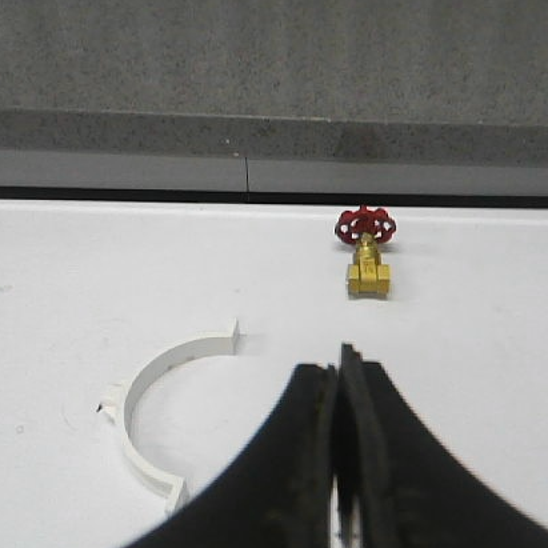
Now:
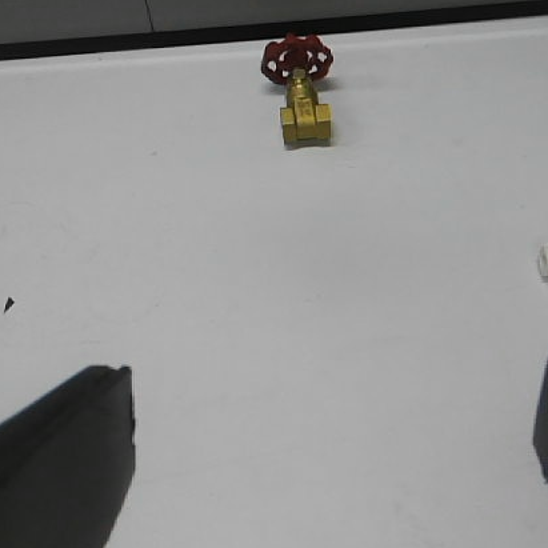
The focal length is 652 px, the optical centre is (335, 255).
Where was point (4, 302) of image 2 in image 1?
[97, 404]
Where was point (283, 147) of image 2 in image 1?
[346, 297]
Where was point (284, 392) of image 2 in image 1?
hidden
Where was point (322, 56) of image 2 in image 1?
[386, 225]
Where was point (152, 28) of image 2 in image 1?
[248, 189]
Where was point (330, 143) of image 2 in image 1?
[386, 298]
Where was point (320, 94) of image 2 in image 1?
[383, 255]
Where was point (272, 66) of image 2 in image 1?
[344, 228]
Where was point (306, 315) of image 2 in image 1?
hidden
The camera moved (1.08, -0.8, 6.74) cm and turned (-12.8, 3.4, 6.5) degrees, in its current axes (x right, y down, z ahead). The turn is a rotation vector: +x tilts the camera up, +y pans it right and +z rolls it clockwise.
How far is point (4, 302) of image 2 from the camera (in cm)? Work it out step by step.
Match in image 1: (97, 404)
Lens distortion: small
Without the rotation = (97, 404) rotated by (12.8, -3.4, -6.5) degrees = (70, 286)
Disparity in x = 70 − 4 = 66 px
Pixels from centre = 70 − 335 = -265 px
Depth = (focal length × move right − pixels from centre × move ahead) ÷ disparity = (652 × 1.08 − (-265) × 6.74) ÷ 66 = (704.16 − (-1786.1)) ÷ 66 = 2490.26 ÷ 66 = 37.7 cm
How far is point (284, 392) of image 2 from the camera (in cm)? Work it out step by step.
Match in image 1: hidden, so can't triangulate
Estimated depth ≈ 35.2 cm
